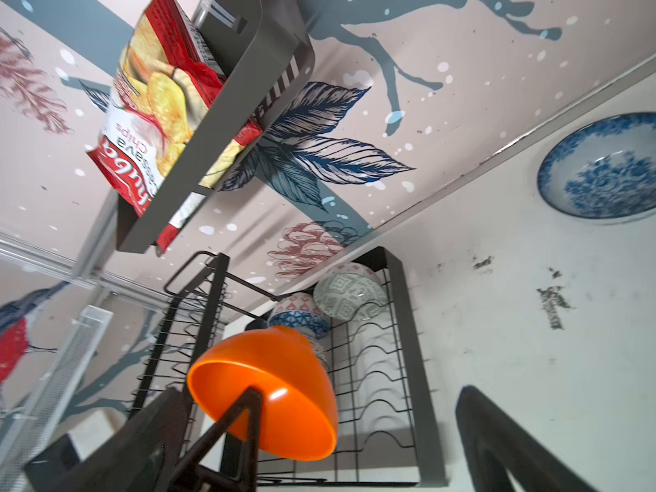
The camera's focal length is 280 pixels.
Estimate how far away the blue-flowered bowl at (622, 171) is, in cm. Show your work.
True size ≈ 10.3 cm
Edge pixels: (613, 115), (633, 216)
Apparent size = √((633 − 613)² + (216 − 115)²) = 103 px
Distance = focal length × true size / apparent size = 280 × 10.3 / 103 = 28.0 cm
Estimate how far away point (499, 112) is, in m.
0.427
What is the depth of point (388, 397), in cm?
40.0
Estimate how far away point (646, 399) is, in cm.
23.6
